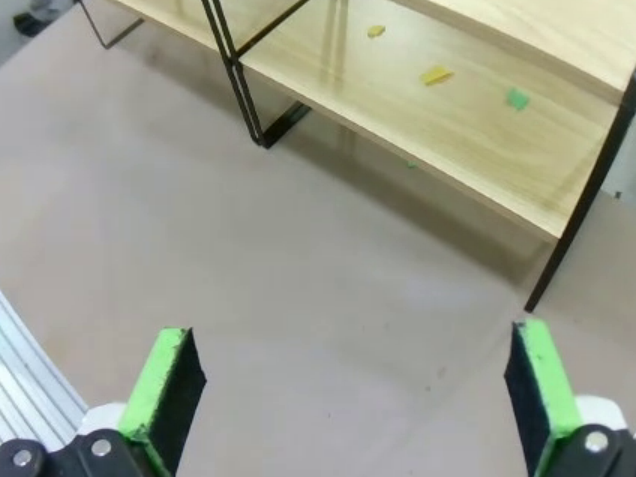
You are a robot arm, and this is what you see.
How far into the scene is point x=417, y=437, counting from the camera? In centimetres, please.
approx. 52.0 cm
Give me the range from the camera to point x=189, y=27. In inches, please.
approx. 24.7 in
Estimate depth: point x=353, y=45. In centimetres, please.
approx. 57.3 cm
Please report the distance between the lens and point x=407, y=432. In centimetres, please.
approx. 52.5 cm
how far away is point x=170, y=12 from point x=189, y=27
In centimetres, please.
approx. 5.1 cm
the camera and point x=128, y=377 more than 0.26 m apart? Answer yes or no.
yes
